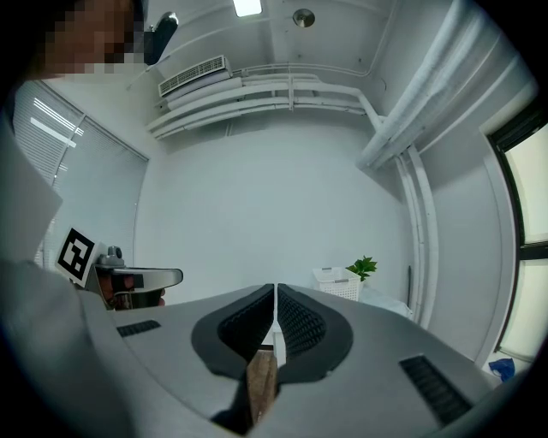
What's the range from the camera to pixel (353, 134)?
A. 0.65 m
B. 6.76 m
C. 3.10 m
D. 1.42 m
D.

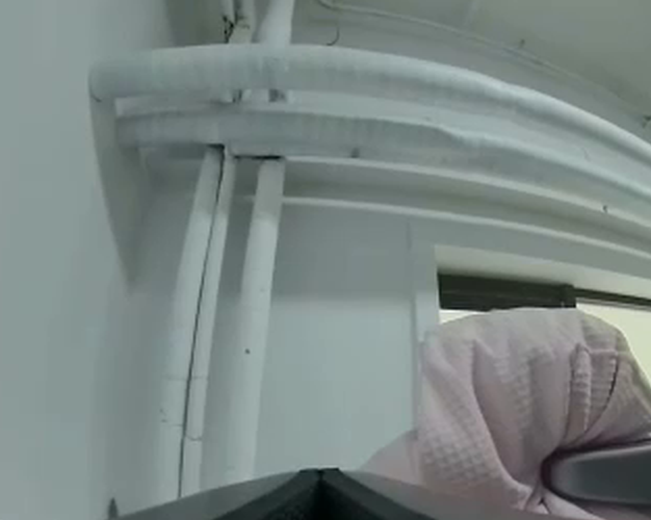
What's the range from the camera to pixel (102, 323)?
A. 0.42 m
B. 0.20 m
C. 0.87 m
C.

